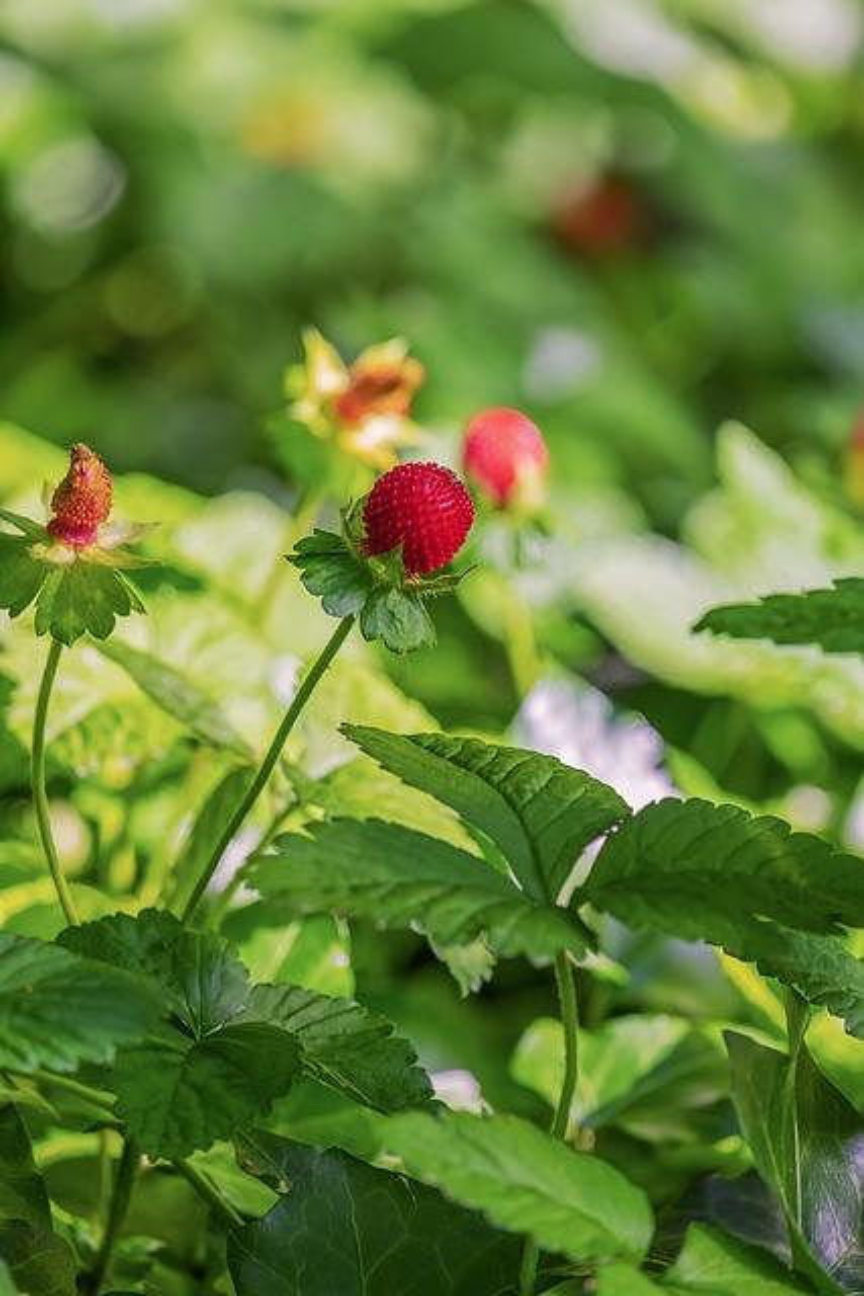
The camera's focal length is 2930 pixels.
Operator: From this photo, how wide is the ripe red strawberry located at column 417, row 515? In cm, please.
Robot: 1.1 centimetres
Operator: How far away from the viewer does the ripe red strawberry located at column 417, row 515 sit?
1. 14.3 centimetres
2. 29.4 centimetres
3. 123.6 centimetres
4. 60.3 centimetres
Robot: 2.
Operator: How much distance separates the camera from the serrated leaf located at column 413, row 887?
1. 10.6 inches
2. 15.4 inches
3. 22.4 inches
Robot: 1.
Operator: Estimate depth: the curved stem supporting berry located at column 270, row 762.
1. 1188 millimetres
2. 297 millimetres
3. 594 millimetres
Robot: 2.
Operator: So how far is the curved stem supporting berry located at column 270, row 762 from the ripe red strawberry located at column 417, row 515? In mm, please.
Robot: 29 millimetres
